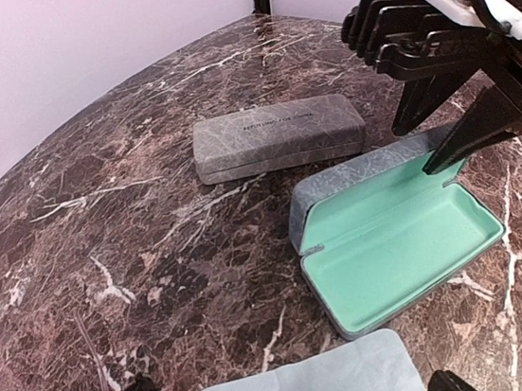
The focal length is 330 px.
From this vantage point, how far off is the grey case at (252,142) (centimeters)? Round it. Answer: About 27 centimeters from the camera.
